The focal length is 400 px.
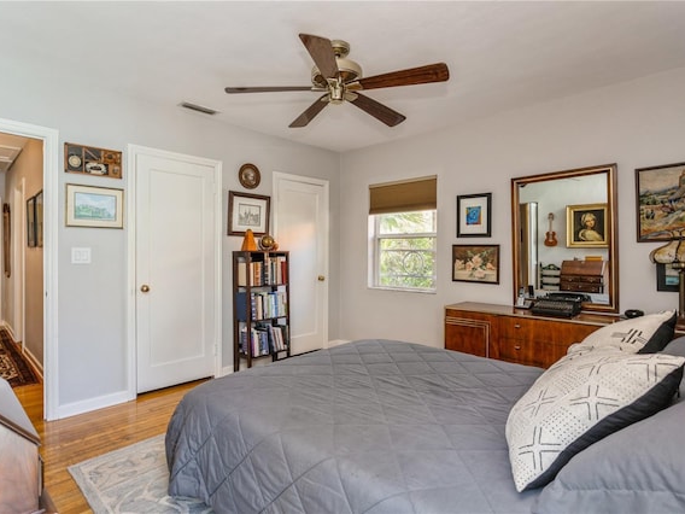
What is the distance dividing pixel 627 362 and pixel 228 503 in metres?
1.44

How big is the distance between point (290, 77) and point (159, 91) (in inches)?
43.7

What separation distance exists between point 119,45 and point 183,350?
254 centimetres

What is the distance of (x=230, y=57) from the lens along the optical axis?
2675 millimetres

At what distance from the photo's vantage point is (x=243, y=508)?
4.75 feet

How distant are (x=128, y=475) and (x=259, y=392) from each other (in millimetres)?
1084

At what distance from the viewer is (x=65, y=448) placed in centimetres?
249

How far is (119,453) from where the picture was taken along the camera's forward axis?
2.42 metres

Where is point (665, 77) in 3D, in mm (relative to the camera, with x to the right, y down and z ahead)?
(2356, -1310, 3004)

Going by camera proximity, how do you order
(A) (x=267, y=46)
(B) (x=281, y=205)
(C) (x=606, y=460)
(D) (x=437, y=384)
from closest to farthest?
(C) (x=606, y=460), (D) (x=437, y=384), (A) (x=267, y=46), (B) (x=281, y=205)

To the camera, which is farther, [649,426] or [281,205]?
[281,205]

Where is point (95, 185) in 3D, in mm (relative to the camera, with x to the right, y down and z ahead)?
(-1968, -572, 3134)

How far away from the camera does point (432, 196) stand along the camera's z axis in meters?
4.37

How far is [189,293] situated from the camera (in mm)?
3754

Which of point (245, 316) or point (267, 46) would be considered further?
point (245, 316)

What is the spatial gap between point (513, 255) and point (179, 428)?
3109 mm

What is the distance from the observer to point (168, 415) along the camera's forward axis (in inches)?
119

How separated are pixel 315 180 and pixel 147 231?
2.10 meters

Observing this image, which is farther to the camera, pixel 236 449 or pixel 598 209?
pixel 598 209

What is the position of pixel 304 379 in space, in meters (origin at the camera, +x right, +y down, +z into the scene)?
(-0.19, 0.60, 1.96)

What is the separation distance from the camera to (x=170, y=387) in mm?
3615

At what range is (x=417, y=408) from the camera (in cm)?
159

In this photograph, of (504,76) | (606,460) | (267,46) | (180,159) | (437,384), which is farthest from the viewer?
(180,159)
